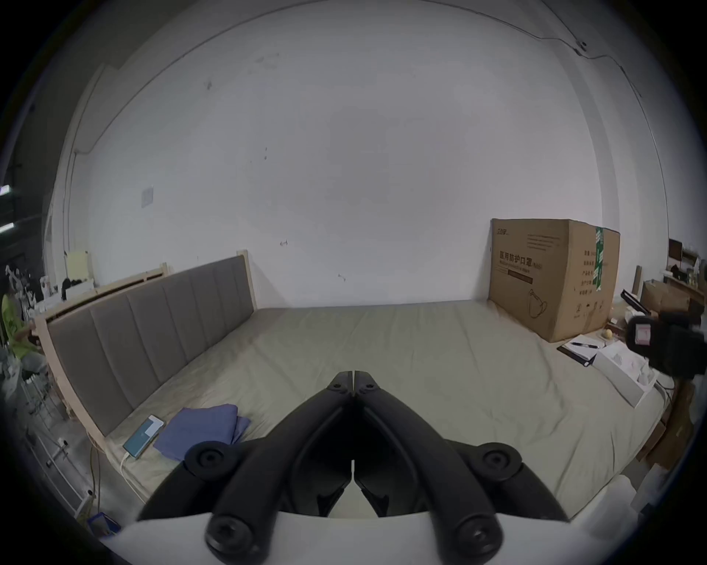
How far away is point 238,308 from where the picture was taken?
105.5cm

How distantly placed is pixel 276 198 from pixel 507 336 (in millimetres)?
1371

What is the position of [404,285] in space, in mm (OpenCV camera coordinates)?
(295, 14, 1191)

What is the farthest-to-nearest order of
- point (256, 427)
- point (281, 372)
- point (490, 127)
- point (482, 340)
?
point (490, 127)
point (482, 340)
point (281, 372)
point (256, 427)

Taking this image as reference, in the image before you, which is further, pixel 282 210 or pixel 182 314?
pixel 282 210

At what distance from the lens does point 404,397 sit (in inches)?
19.33

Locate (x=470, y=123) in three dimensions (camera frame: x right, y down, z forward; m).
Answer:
(0.713, -0.979, 0.897)

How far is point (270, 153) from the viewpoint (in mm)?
1041

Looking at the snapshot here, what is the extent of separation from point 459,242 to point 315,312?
0.92 metres

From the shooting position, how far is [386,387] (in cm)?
53.7

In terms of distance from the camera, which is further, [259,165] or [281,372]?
[259,165]

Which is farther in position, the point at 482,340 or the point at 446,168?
the point at 446,168

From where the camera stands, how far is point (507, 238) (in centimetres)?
92.0

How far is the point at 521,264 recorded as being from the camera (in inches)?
31.97

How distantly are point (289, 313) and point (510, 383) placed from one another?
3.568 ft

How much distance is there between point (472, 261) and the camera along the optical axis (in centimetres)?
112.6

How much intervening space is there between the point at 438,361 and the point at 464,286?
2.323 ft

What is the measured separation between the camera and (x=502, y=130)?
87.2cm

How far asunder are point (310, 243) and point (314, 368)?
743 millimetres

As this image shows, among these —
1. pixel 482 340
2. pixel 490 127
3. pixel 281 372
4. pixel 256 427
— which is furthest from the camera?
pixel 490 127

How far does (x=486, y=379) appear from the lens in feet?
1.63

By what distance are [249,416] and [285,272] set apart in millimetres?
905

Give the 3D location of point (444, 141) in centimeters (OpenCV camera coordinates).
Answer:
(52.4, -82.2, 95.8)
